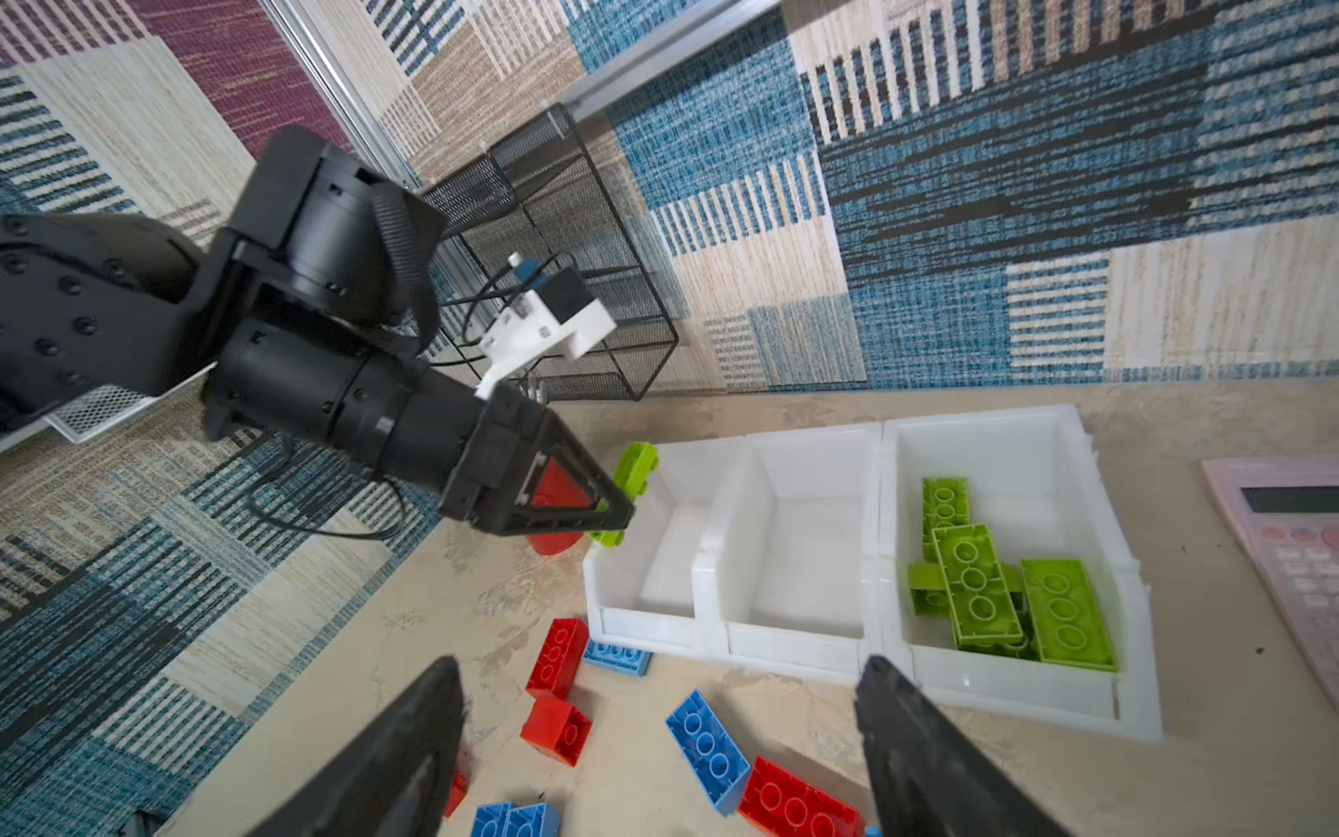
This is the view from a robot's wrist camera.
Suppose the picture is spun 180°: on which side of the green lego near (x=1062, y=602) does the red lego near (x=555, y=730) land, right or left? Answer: right
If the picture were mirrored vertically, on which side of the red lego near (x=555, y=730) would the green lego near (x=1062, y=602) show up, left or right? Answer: right
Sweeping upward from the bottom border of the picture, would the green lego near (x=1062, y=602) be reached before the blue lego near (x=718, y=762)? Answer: no
